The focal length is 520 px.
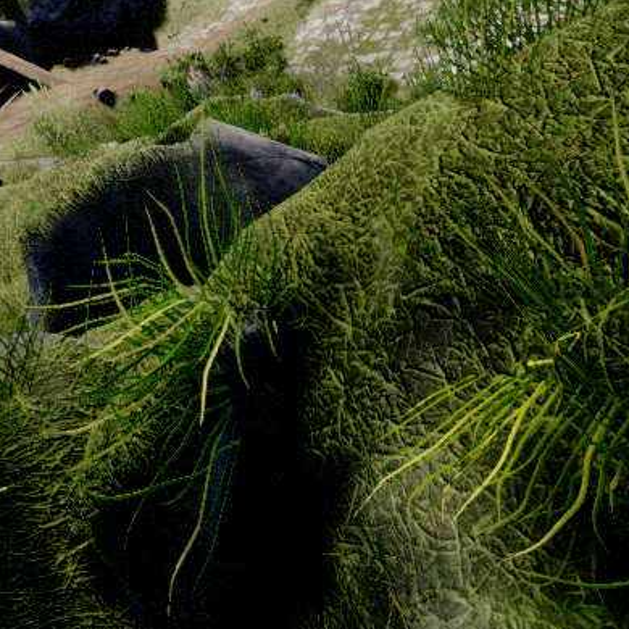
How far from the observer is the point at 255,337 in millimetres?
2015

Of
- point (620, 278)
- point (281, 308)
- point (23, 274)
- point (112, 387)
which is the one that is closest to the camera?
point (620, 278)

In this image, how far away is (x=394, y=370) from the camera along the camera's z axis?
177cm

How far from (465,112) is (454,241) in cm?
54

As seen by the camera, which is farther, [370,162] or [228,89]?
[228,89]

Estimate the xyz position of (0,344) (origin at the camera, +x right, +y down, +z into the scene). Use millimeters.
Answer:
(-1641, 144, 2745)

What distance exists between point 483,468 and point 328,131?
15.5 feet

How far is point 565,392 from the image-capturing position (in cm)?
135

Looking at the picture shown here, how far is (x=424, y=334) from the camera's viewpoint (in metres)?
1.70

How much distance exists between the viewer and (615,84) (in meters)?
1.55

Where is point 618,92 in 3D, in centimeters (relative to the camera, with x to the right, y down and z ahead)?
(94, -69, 154)

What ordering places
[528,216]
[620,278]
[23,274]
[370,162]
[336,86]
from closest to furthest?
[620,278] < [528,216] < [370,162] < [23,274] < [336,86]

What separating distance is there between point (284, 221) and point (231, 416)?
2.79ft

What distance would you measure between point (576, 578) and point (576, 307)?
65cm

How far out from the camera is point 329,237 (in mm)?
2070

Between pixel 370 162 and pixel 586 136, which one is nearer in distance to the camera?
pixel 586 136

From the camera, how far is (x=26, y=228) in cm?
391

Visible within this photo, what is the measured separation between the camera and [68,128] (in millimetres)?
10322

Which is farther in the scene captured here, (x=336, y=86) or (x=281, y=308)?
(x=336, y=86)

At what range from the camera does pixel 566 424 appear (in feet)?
4.14

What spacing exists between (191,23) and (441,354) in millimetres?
16350

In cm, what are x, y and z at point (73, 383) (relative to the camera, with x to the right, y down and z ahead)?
(-115, 32, 252)

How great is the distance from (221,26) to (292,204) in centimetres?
1384
